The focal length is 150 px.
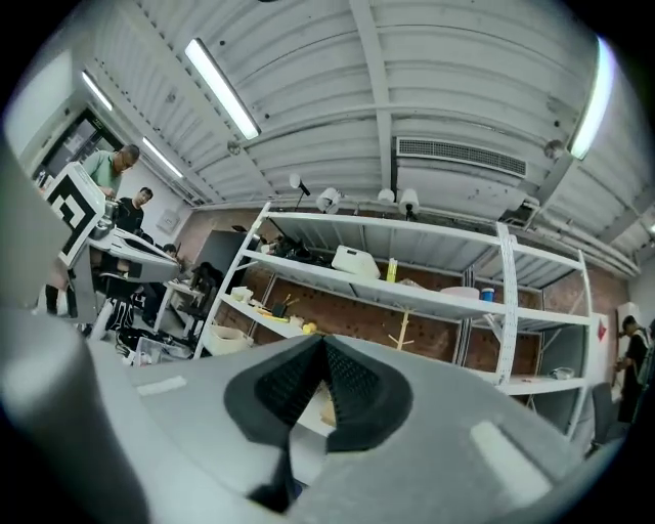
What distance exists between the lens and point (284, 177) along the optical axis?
2.257 meters

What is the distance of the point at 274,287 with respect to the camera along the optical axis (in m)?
1.763

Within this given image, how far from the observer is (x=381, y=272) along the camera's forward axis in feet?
4.809

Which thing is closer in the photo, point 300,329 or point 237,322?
point 300,329

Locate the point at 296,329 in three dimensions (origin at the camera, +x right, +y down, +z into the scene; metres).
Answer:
(-0.168, 0.425, 0.879)

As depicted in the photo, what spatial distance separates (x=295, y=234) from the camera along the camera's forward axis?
161.5 cm

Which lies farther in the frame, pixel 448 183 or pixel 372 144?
pixel 372 144

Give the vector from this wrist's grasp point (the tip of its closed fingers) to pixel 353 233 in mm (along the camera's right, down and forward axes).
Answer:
(245, -255, 1124)

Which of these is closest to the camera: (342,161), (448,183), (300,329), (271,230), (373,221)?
(300,329)

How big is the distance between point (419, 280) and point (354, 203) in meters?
1.177

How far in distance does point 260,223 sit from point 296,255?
2.144 ft

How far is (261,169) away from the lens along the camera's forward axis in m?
2.205

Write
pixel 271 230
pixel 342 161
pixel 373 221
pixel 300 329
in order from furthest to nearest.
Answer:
pixel 271 230
pixel 342 161
pixel 373 221
pixel 300 329

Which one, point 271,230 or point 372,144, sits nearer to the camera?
point 372,144

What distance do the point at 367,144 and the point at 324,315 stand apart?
6.000 ft

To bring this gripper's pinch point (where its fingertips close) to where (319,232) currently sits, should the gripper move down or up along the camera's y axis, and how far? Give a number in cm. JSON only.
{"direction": "up", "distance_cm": 29.1}

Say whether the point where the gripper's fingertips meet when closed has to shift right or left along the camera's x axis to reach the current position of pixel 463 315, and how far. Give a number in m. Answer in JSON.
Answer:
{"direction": "right", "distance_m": 0.993}

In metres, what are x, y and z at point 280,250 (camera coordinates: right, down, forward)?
(-0.363, -0.071, 1.270)

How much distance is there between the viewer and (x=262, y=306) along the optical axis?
117.4 cm

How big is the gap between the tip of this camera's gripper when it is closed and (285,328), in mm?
857

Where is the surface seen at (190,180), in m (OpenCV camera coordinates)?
(-3.035, -1.781, 2.646)

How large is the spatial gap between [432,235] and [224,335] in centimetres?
177.4

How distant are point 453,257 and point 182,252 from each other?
493.2 cm

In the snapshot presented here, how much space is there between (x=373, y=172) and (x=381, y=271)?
120.3 centimetres

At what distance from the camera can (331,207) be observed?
129.7cm

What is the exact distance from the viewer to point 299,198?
213.6cm

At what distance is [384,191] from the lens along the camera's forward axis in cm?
111.2
